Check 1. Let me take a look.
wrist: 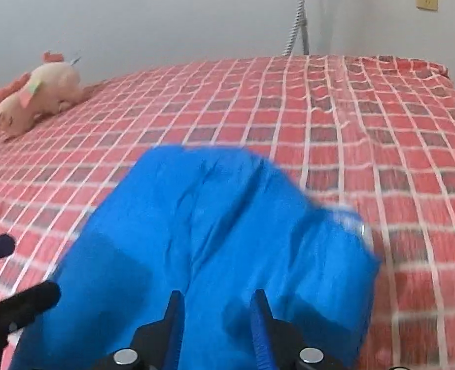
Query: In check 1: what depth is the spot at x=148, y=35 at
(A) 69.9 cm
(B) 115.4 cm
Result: B
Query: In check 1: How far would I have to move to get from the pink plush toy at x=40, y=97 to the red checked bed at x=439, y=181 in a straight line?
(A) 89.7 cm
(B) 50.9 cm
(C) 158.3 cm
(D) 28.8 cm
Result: A
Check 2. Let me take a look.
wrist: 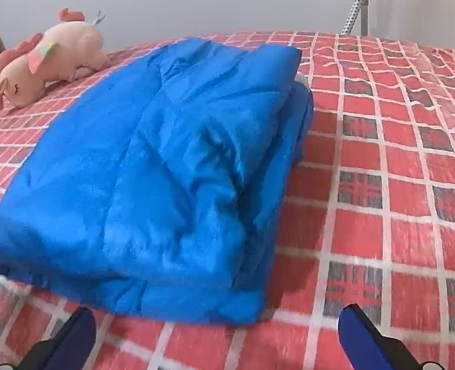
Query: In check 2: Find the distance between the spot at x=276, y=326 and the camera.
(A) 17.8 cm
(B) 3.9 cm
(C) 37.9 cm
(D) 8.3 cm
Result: A
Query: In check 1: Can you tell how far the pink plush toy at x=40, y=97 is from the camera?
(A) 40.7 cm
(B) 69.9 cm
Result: B
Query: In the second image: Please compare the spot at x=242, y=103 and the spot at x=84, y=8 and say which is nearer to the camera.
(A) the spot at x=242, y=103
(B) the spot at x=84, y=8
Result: A
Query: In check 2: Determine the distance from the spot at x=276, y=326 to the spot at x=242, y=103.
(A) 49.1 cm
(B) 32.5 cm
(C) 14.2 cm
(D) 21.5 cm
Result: C
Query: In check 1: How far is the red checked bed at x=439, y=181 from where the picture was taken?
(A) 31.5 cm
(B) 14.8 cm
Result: A
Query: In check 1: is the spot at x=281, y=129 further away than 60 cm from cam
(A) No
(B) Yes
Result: A
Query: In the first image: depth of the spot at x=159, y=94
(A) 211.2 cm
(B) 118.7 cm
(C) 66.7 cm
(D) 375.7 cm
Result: C
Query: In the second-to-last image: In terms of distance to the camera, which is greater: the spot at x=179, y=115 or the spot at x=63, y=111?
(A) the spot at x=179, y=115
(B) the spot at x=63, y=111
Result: B
